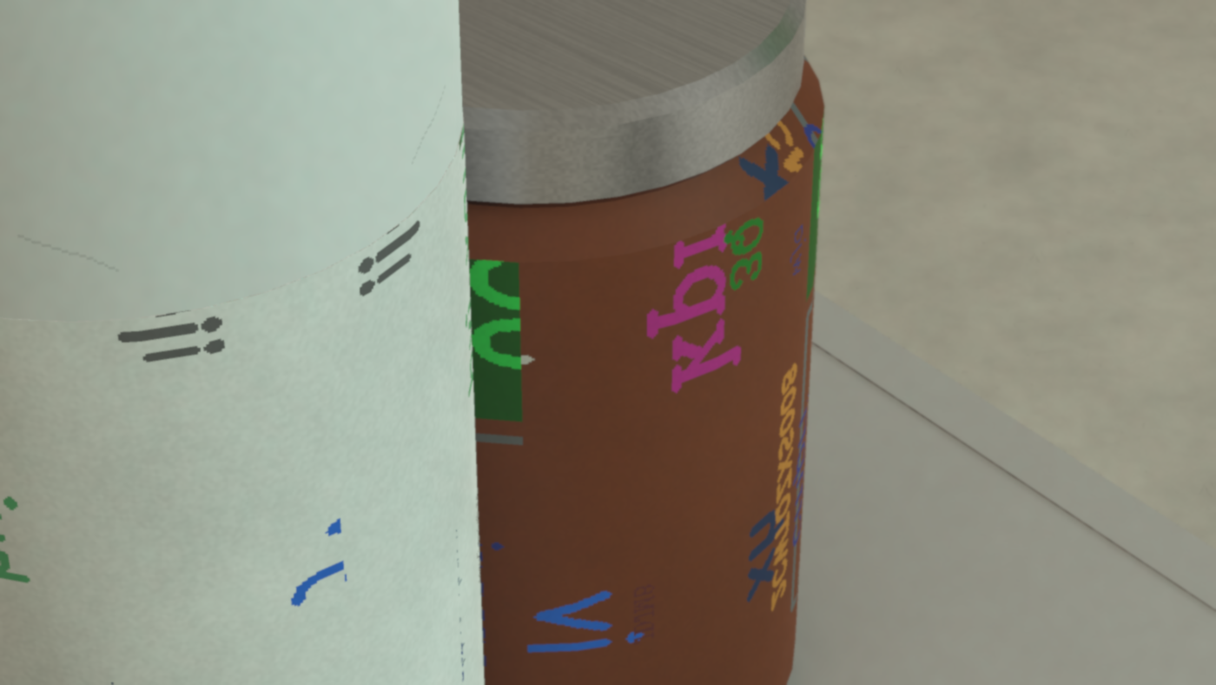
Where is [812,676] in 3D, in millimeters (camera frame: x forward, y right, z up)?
(450, 34, -55)

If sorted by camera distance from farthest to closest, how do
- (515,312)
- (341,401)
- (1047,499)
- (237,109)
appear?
1. (1047,499)
2. (515,312)
3. (341,401)
4. (237,109)

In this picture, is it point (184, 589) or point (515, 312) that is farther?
point (515, 312)

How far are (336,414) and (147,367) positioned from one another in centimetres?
2.4

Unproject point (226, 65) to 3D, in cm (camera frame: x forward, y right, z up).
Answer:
(26.2, -3.7, 2.7)

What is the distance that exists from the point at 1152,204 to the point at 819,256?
0.693ft

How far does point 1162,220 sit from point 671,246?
1306 millimetres

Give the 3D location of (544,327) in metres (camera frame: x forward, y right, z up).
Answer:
(0.363, -0.009, 0.002)

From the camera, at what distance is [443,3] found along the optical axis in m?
0.286

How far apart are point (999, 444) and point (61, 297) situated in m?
0.261

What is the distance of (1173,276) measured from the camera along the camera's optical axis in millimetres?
1576

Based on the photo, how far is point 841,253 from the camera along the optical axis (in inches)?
62.81

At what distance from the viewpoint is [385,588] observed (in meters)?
0.313

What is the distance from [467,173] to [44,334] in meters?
0.089

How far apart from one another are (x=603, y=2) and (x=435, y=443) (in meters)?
0.086

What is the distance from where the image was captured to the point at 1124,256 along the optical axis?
1.593 metres

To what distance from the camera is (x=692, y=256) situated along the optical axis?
0.363 metres

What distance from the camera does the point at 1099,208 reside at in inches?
64.35

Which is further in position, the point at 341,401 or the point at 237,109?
the point at 341,401

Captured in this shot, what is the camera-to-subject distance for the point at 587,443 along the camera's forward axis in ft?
1.230

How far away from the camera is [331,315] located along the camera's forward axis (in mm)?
286

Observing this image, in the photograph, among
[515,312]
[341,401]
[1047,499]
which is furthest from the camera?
[1047,499]
